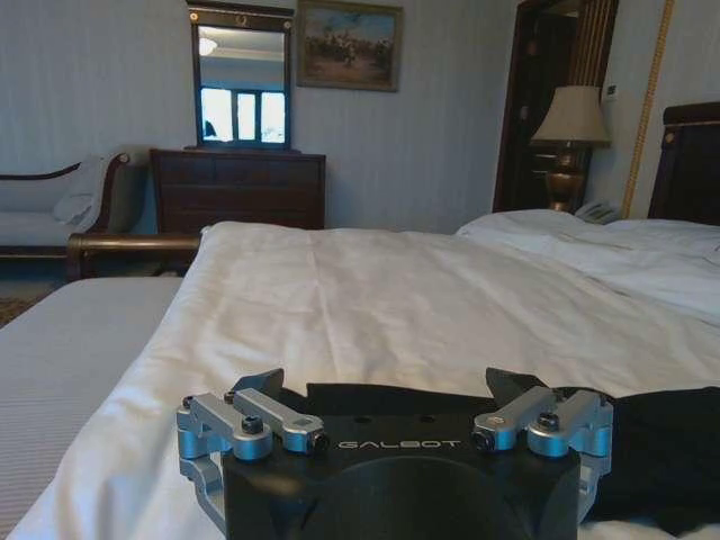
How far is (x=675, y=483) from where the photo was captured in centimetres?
41.2

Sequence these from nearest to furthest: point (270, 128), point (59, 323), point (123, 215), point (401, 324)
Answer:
point (401, 324) → point (59, 323) → point (123, 215) → point (270, 128)

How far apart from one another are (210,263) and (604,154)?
94.29 inches

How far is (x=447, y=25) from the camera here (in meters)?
3.46

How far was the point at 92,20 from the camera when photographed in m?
2.99

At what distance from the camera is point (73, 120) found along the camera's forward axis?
3.13 metres

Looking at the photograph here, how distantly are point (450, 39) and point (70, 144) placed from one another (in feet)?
9.71

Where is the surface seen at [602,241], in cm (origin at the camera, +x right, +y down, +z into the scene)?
(73.0, -10.6, 135.0)

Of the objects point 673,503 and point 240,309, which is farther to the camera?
point 240,309

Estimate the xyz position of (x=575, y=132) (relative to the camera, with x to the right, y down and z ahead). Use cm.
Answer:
(115.0, -77.8, 239.3)

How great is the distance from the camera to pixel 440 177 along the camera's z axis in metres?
3.78

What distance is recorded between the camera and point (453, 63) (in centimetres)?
354.9

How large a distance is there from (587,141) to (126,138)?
307.3 centimetres

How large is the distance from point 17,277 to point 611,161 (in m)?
3.71

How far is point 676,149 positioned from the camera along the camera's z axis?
2067 millimetres

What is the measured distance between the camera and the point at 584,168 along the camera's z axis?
271.4cm

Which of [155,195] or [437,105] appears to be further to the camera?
[437,105]

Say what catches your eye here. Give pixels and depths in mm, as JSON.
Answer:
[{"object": "black T-shirt", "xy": [664, 451], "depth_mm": 455}]
